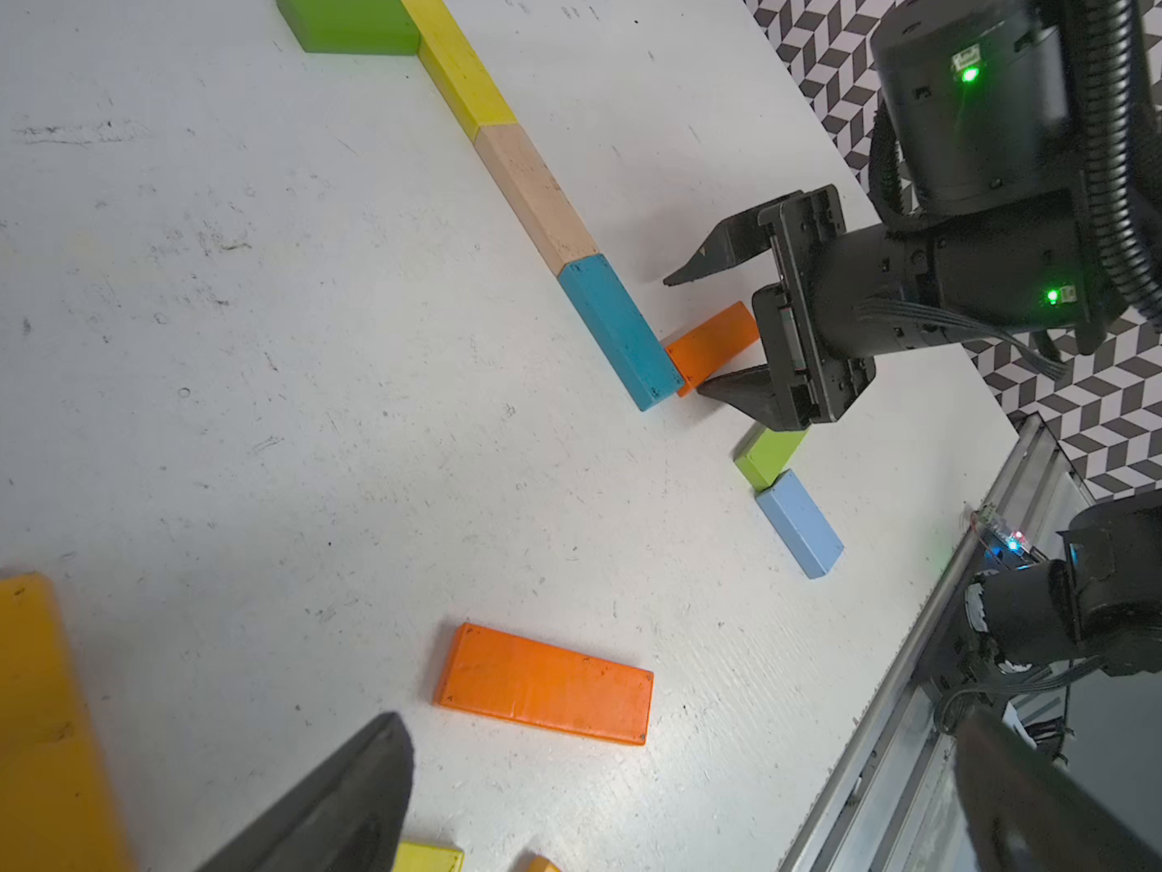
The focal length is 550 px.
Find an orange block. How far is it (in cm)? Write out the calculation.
Pixel: (516, 678)
Edges: (447, 663), (649, 705)
Apparent span = sqrt((649 - 447)**2 + (705 - 663)**2) = 206 px
True span ~ 9.0 cm
Depth = focal length * true span / apparent span = 550 * 9.0 / 206 = 24.0 cm
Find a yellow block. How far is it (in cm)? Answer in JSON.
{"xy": [451, 61], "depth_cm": 32.6}
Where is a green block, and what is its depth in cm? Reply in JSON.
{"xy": [342, 20], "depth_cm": 29.3}
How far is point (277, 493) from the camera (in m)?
0.209
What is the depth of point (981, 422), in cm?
56.4
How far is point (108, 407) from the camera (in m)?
0.191
